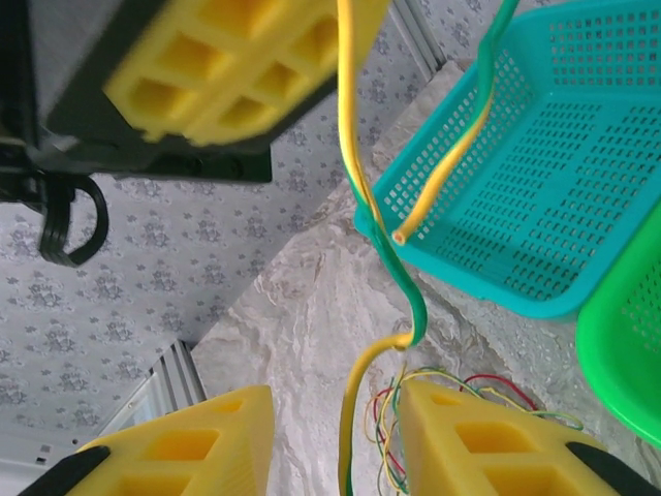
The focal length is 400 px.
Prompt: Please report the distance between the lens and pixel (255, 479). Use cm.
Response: 8 cm

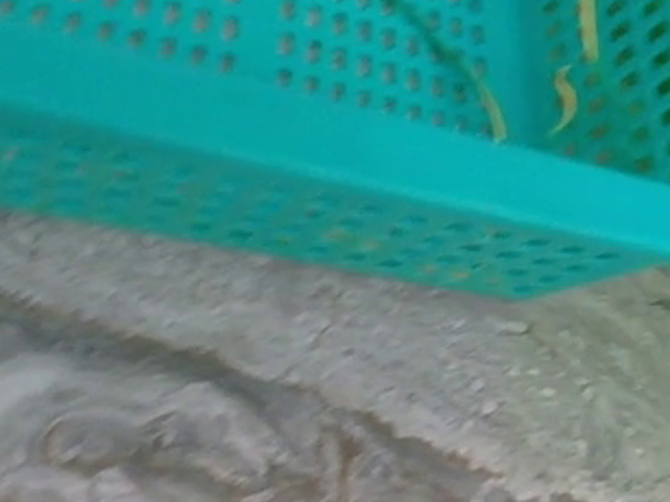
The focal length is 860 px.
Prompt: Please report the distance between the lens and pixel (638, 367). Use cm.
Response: 28 cm

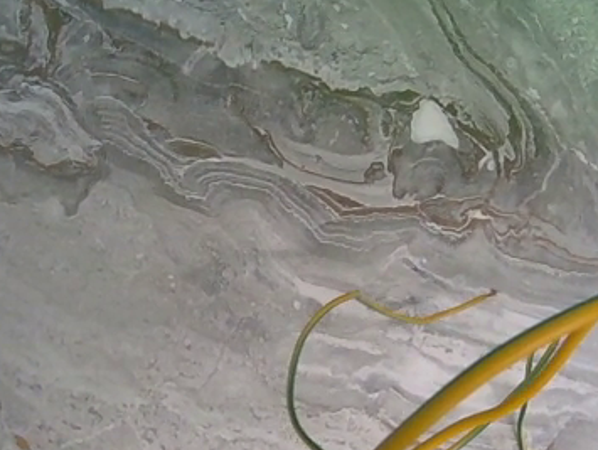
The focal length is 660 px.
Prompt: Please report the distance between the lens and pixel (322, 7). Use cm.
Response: 24 cm

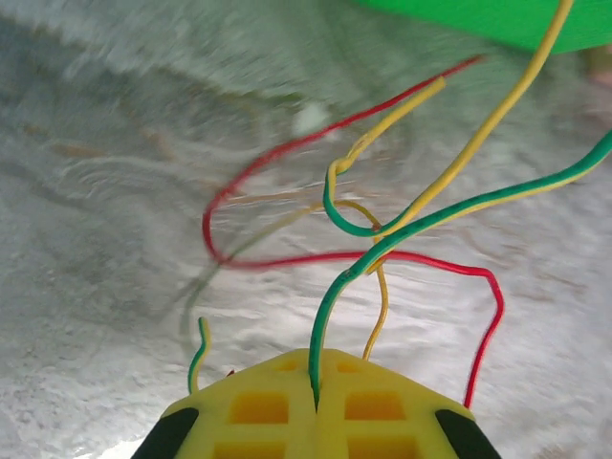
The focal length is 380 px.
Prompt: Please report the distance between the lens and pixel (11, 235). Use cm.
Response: 11 cm

